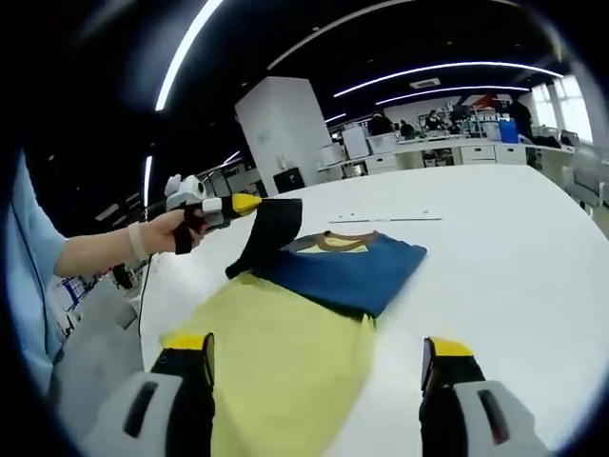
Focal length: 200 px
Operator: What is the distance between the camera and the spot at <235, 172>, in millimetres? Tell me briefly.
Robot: The spot at <235, 172> lies at roughly 4985 millimetres from the camera.
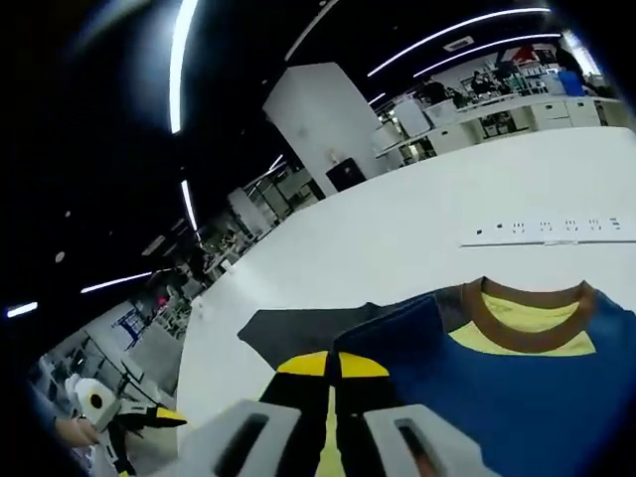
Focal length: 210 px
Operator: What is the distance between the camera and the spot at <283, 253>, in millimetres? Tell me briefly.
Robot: The spot at <283, 253> lies at roughly 774 millimetres from the camera.
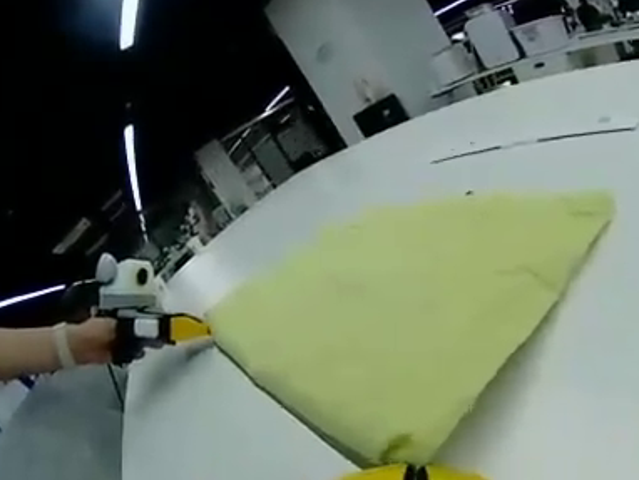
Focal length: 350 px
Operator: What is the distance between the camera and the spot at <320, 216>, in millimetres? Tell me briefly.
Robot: The spot at <320, 216> lies at roughly 604 millimetres from the camera.
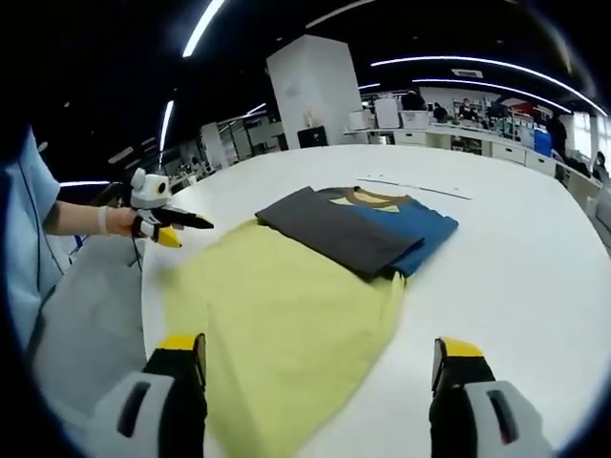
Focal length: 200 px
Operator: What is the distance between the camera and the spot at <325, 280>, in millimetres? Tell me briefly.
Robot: The spot at <325, 280> lies at roughly 213 millimetres from the camera.
